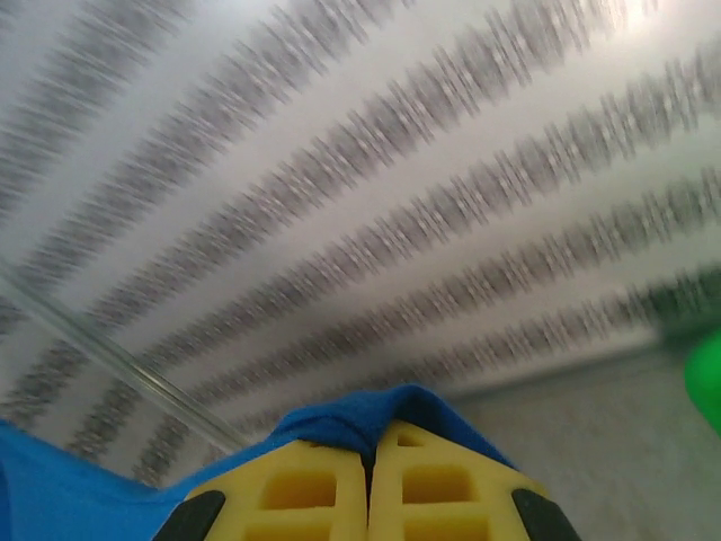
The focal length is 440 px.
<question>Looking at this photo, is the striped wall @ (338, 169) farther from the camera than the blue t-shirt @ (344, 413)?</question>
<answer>Yes.</answer>
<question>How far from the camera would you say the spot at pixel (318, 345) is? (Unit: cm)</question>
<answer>80.3 centimetres.</answer>
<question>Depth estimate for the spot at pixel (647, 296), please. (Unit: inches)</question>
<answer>23.7 inches.</answer>
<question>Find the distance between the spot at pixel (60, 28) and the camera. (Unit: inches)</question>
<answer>20.6 inches.</answer>
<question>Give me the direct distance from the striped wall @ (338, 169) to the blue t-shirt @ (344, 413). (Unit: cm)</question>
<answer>51.7 centimetres.</answer>
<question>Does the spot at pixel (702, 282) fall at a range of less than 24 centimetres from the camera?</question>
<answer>No.</answer>
